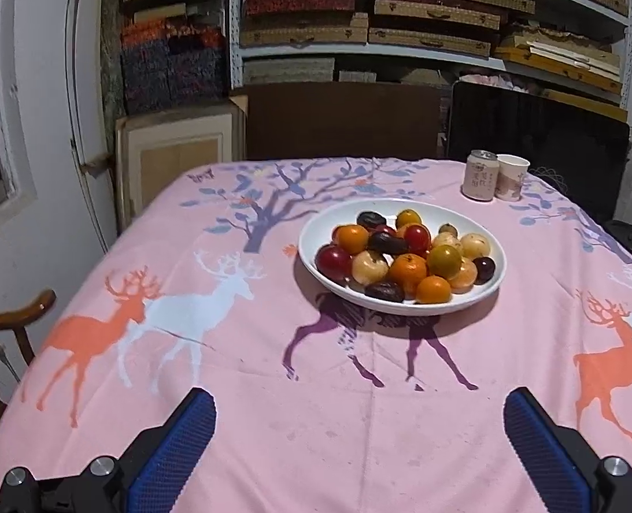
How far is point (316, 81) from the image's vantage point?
4.642 ft

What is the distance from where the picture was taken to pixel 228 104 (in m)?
1.40

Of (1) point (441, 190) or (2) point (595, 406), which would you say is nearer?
(2) point (595, 406)

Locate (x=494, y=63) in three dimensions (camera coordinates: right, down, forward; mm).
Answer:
(754, -893, 1276)

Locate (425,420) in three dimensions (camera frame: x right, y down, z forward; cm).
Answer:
(8.5, 13.0, 25.2)

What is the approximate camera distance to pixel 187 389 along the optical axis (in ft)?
0.92

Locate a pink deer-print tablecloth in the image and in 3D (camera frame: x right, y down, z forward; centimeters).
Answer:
[364,462], at (3.2, 14.8, 22.4)

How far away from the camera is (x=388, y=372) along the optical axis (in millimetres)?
299

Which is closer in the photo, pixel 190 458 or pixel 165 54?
pixel 190 458

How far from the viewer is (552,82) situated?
1.25 meters

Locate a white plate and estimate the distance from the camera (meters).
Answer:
(494, 271), 0.382 meters

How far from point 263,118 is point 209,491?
4.801ft

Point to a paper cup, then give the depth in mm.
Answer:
[513, 177], 610 mm

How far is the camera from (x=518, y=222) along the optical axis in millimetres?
555

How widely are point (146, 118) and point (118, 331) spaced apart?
4.736 feet

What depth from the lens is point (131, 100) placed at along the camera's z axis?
149.5cm

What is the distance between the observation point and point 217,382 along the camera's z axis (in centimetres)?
29.2

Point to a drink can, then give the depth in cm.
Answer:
(481, 176), 61.0 cm

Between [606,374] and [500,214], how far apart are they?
382 mm

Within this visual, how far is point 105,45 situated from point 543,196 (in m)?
1.84

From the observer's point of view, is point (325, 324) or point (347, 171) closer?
point (325, 324)
